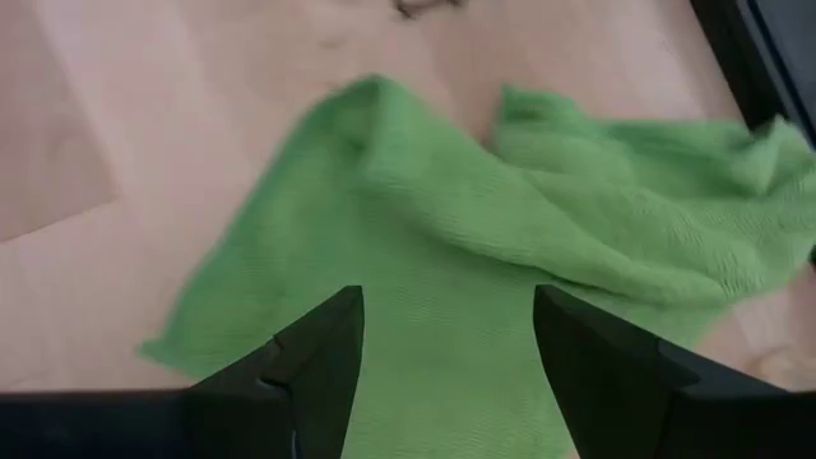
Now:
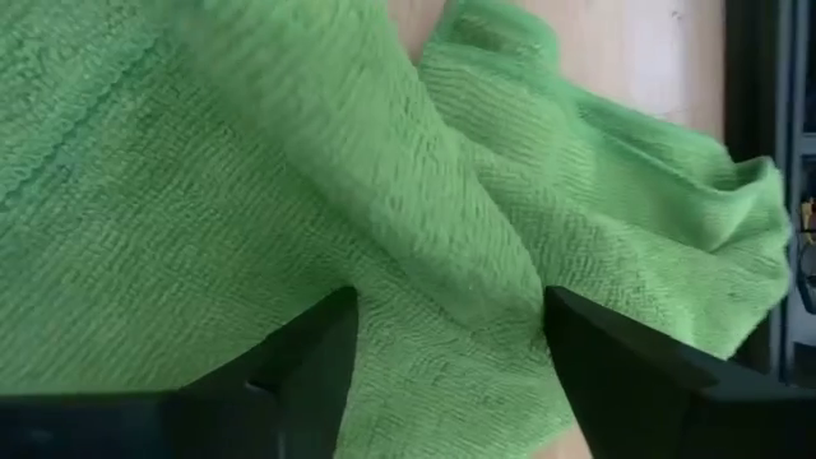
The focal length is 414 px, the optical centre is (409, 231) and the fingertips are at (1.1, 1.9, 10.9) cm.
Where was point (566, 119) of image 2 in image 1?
[597, 144]
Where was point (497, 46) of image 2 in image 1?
[537, 116]
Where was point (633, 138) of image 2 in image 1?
[655, 138]
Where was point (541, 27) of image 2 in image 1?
[560, 97]
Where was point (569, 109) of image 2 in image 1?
[598, 136]
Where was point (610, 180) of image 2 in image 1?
[647, 172]
